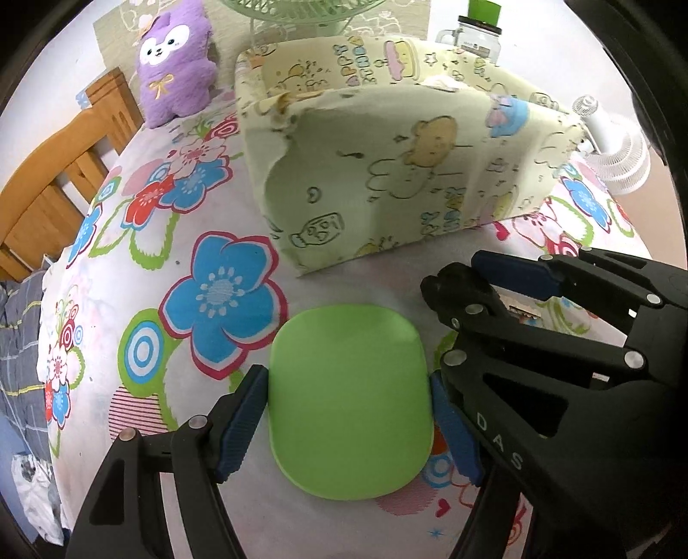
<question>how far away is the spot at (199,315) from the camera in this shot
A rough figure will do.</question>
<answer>Its depth is about 14 centimetres.</answer>
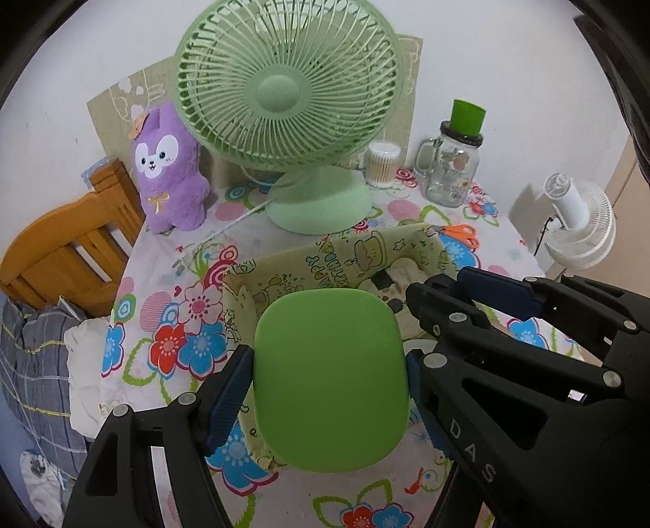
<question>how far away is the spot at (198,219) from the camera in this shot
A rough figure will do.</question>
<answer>Its depth is about 36 centimetres.</answer>
